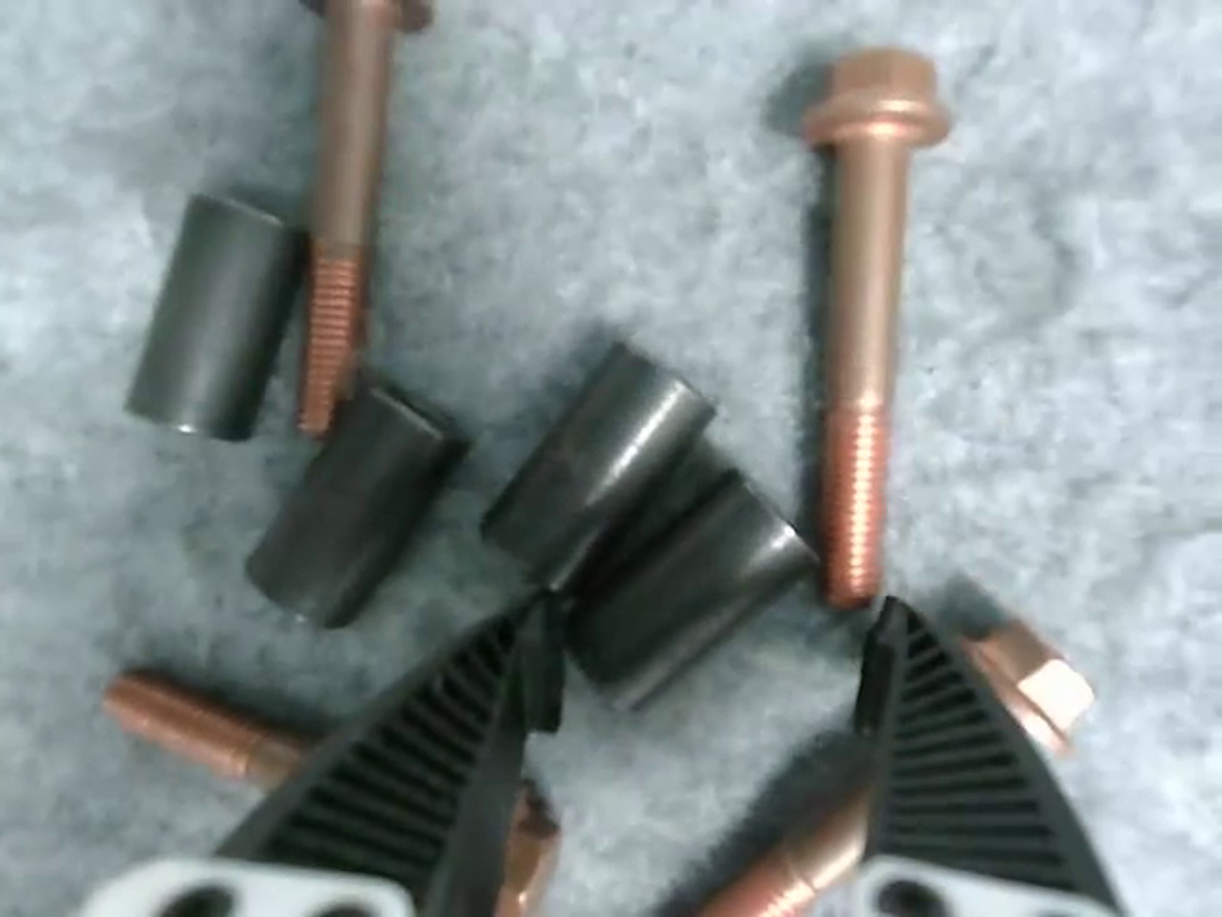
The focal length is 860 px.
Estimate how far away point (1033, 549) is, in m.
0.118
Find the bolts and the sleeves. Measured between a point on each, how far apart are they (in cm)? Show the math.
Bolts: pixel (869, 287), depth ≈ 11.5 cm
Sleeves: pixel (354, 501), depth ≈ 11.7 cm
Difference in the image plane ≈ 7.5 cm
Depth difference = 11.7 - 11.5 = 0.2 cm
Distance = √(difference in the image plane² + depth difference²) = √(7.5² + 0.2²) = 7.5 cm
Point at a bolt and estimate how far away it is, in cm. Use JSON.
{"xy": [346, 191], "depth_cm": 12.5}
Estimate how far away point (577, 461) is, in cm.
11.5
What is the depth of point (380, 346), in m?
0.130
